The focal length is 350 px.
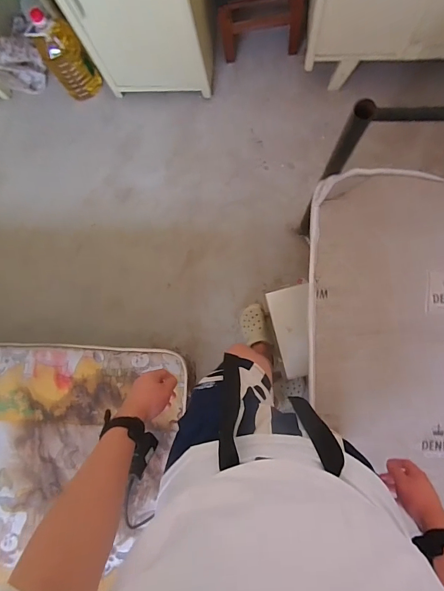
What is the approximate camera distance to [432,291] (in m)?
0.81

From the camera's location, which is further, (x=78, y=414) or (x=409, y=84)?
(x=409, y=84)

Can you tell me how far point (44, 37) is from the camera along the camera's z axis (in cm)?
121.9

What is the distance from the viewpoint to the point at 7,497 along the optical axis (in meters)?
0.81

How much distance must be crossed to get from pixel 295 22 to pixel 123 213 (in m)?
0.92

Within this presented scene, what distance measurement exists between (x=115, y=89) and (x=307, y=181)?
826 mm

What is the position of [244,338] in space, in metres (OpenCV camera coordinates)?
(0.083, 0.158, 1.298)

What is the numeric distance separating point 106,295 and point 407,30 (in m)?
1.34

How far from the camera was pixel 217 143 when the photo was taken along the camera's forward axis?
4.415 feet

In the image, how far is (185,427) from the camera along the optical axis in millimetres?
531

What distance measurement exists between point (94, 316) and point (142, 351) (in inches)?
26.24

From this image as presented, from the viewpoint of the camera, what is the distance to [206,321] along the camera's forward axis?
132.3 cm

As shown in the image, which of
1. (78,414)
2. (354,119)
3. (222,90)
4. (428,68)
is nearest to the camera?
(354,119)

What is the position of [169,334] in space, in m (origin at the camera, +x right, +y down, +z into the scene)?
(-0.203, 0.150, 1.356)

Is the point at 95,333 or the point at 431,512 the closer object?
the point at 431,512

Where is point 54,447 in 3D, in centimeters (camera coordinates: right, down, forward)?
(-39.0, 35.4, 81.7)

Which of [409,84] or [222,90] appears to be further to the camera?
[222,90]

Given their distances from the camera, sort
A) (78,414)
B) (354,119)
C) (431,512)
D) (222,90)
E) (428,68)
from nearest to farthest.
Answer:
(431,512) < (354,119) < (78,414) < (428,68) < (222,90)

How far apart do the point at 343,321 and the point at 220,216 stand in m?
0.66

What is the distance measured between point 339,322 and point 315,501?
556 mm

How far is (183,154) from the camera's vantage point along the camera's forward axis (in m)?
1.35

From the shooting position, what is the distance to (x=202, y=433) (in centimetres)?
50.9

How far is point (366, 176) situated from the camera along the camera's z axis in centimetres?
83.1
